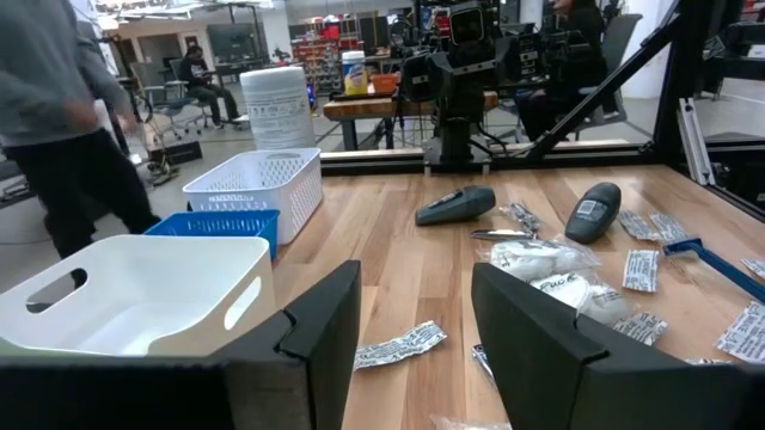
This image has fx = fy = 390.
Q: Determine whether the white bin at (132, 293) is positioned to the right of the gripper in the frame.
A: No
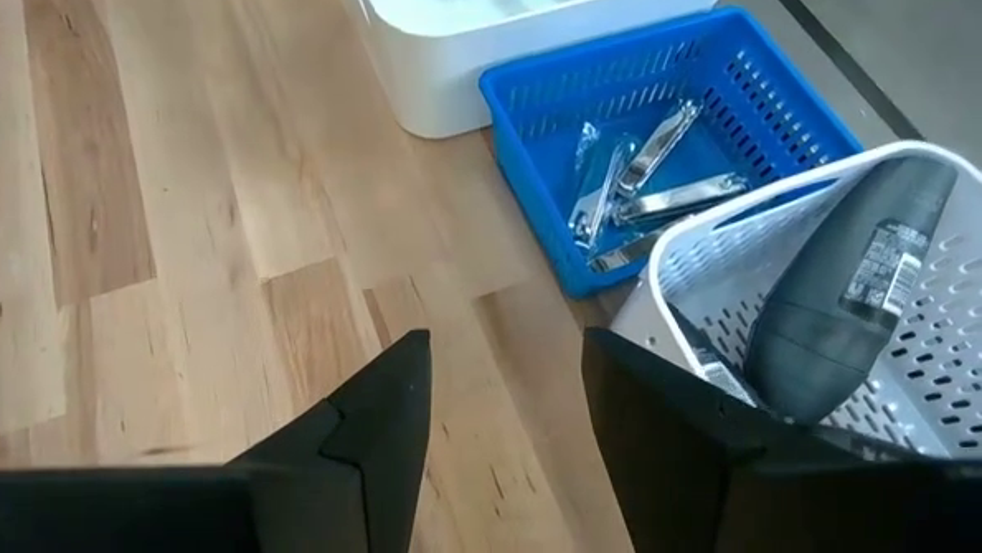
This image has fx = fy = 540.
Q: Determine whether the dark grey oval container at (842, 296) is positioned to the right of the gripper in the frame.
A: Yes
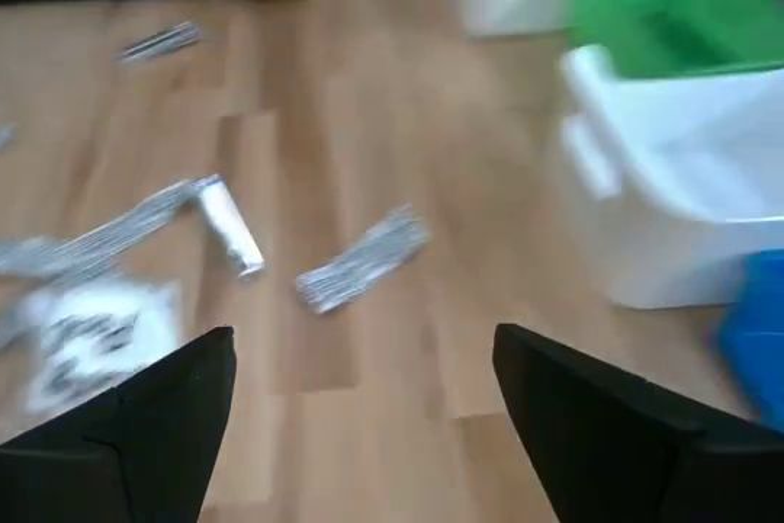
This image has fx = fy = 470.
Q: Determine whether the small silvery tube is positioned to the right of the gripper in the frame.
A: No
